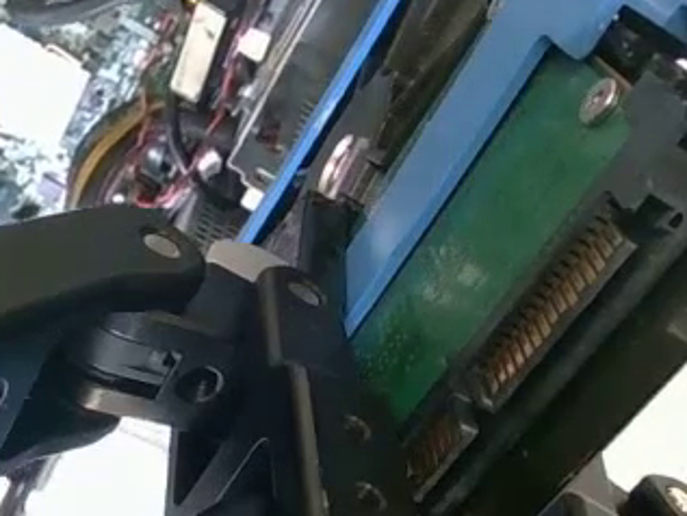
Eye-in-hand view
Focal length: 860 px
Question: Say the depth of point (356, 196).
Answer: 167 mm

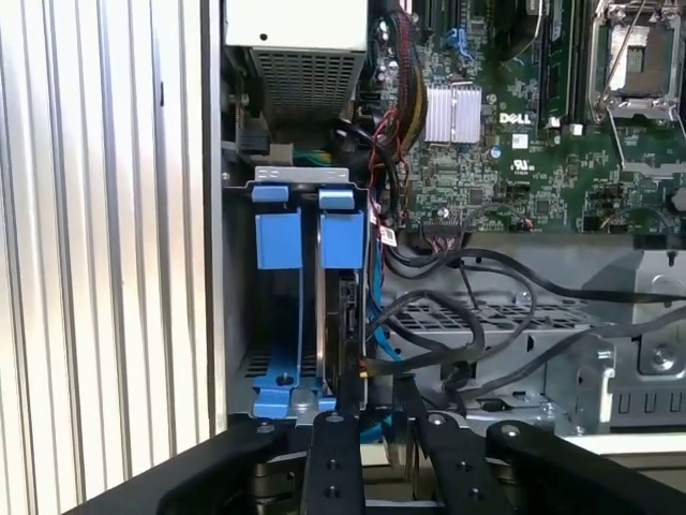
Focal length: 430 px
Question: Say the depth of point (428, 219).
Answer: 343 mm

